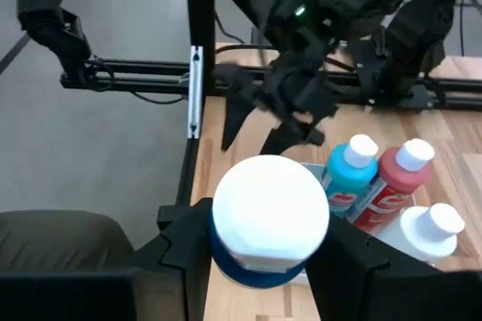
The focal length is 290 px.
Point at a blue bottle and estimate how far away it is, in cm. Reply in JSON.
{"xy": [269, 218], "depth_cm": 7.1}
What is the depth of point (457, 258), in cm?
39.1
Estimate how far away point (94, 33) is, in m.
2.122
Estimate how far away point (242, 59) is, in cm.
61.6
